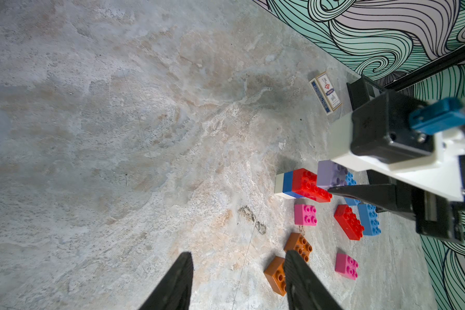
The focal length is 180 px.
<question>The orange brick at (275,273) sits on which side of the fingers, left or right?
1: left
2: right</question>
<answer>2</answer>
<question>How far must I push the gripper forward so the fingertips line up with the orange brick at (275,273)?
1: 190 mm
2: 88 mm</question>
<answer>2</answer>
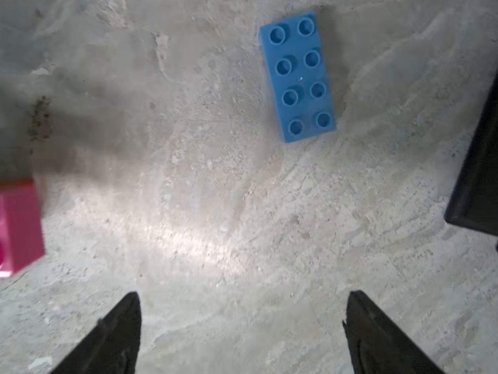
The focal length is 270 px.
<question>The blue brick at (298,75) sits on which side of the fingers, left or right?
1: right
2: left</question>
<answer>1</answer>
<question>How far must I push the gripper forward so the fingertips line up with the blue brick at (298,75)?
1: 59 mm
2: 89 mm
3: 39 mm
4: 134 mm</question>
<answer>2</answer>
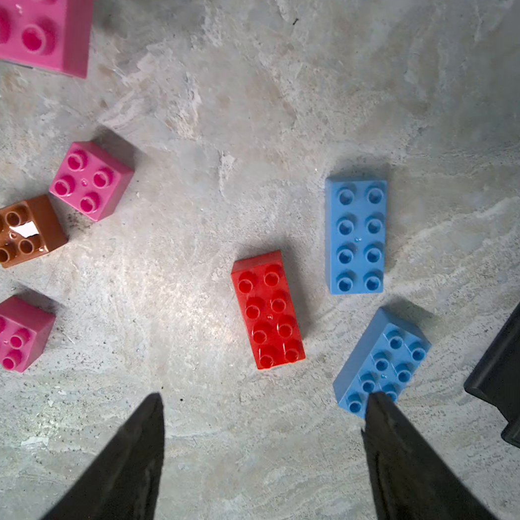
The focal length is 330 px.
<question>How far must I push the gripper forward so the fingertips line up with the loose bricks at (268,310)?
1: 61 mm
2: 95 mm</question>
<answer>2</answer>
